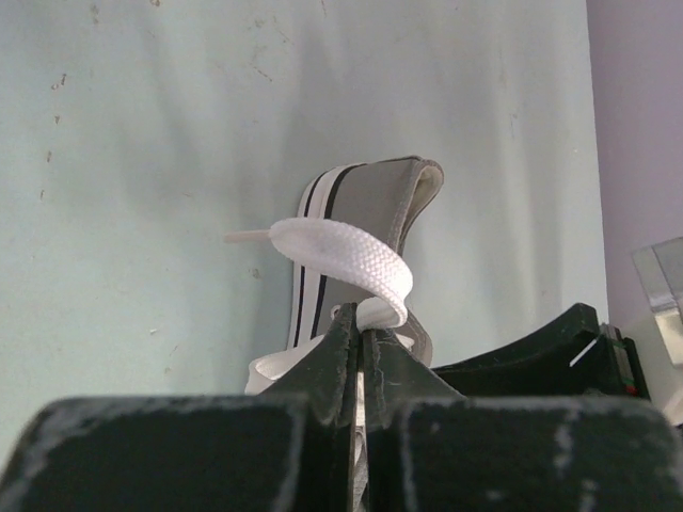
Question: What's the distance from my viewpoint to the spot at pixel (665, 146)?
A: 61 cm B: 138 cm C: 91 cm D: 40 cm
Answer: A

Question: What distance is the spot at pixel (354, 169) from the camera at?
A: 25 cm B: 17 cm C: 7 cm D: 11 cm
Answer: A

Question: Give the depth of the spot at pixel (167, 390) relative to the camera.
A: 47 cm B: 22 cm C: 5 cm D: 10 cm
Answer: B

Question: What's the depth of the spot at pixel (458, 111) in this frame?
A: 38 cm B: 64 cm C: 111 cm D: 22 cm
Answer: A

Question: What depth would a depth sensor at the camera report for the spot at pixel (370, 63)?
A: 30 cm B: 19 cm
Answer: A

Question: Which sits in front relative to the camera, the spot at pixel (440, 30) or the spot at pixel (292, 320)?
A: the spot at pixel (292, 320) B: the spot at pixel (440, 30)
Answer: A

